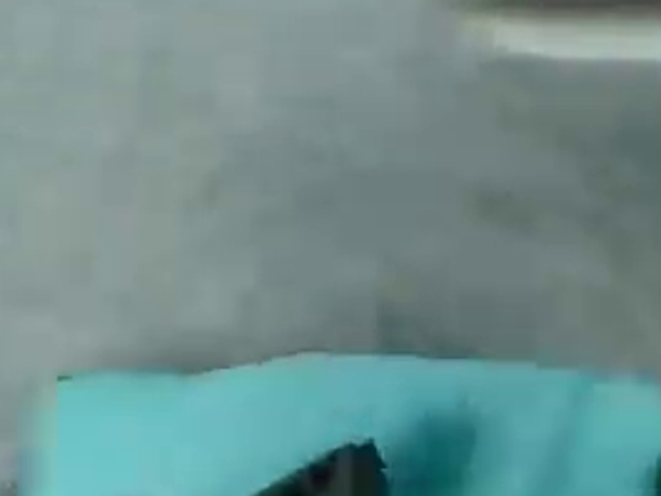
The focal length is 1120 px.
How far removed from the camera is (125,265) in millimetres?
286

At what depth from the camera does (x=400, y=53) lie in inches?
12.08

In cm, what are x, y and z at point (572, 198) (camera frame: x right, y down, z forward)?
(5.9, -1.2, 27.3)

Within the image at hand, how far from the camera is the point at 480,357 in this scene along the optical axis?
255 millimetres

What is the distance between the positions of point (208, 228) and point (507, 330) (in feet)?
0.265

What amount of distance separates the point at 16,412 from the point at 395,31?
5.49 inches

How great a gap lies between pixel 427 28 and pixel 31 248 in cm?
11.9

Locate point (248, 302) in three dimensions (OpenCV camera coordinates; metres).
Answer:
(-0.020, 0.013, 0.274)

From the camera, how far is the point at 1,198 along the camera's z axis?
11.97 inches

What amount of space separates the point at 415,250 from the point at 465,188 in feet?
0.071

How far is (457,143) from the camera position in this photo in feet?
0.943

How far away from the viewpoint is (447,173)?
283 mm

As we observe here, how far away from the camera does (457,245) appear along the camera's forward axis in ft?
0.891

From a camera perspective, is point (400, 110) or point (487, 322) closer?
point (487, 322)

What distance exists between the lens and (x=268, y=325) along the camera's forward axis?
0.269m

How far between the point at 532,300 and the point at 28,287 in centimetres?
12.4

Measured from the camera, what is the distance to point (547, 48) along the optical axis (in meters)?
0.298

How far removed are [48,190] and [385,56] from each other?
0.312 ft

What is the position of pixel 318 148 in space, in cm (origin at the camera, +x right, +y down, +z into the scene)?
(-0.3, -2.6, 29.4)
